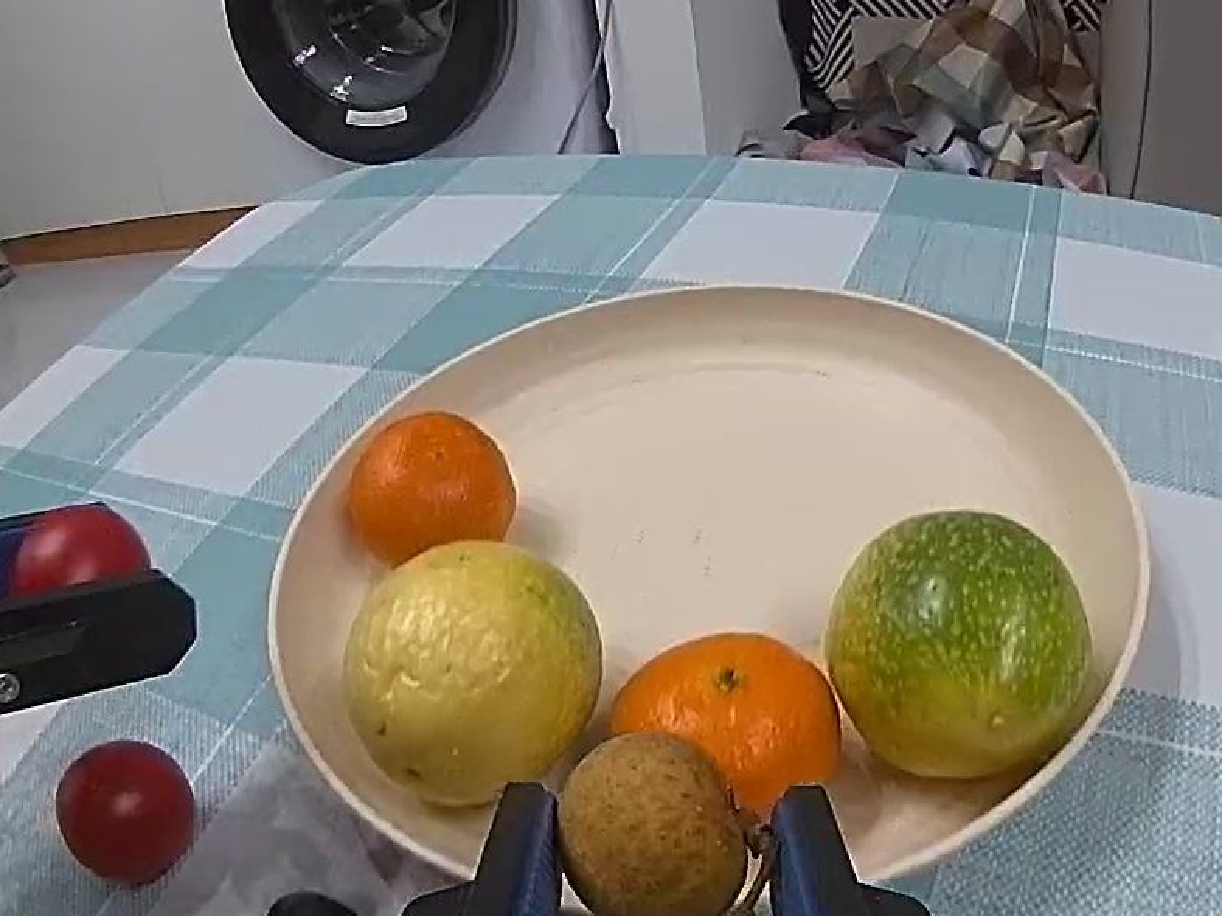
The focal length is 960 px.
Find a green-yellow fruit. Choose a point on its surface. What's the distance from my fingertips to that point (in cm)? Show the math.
Where the fingertips would meet: at (669, 851), depth ≈ 12.9 cm
Green-yellow fruit: at (960, 643), depth ≈ 14.6 cm
Forward = object depth - fingertip depth = 14.6 - 12.9 = 1.7 cm
Right of the fingertips ≈ 4.6 cm
Down from the fingertips ≈ -2.8 cm
Straight-line distance = √(forward² + right² + down²) = √(1.7² + 4.6² + (-2.8)²) = 5.6 cm
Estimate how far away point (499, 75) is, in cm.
107.6
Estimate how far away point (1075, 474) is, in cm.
21.0
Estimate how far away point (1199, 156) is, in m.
0.713
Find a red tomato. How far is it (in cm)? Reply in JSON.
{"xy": [78, 550], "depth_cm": 15.2}
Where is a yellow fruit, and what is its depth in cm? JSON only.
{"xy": [471, 671], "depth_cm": 15.6}
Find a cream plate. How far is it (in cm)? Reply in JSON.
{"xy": [774, 399], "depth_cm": 26.4}
